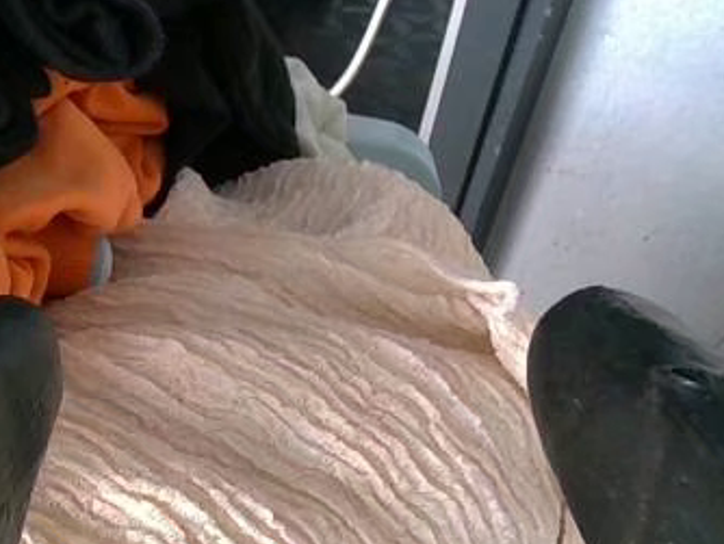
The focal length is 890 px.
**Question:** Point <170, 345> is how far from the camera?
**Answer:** 148 mm, roughly.

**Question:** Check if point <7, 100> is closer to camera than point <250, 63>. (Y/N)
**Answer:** Y

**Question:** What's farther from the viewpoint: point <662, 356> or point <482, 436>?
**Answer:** Looks like point <482, 436>.

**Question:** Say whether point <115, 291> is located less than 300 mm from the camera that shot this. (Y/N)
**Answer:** Y

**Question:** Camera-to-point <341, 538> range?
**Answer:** About 143 mm from the camera.

